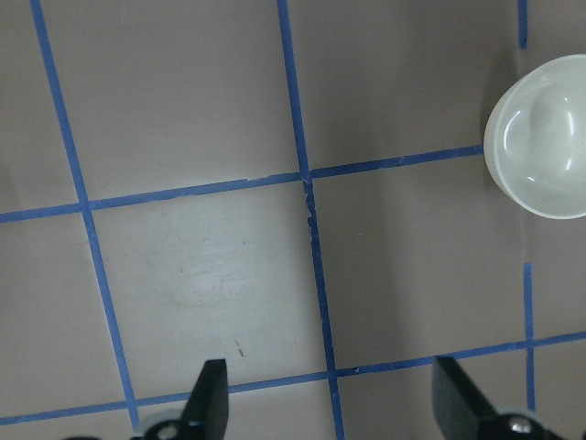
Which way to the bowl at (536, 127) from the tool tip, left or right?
Right.
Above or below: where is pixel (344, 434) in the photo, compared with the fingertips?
Below.
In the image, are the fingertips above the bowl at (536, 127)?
No.
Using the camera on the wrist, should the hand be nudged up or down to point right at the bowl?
Up.
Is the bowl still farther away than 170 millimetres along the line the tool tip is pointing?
Yes.
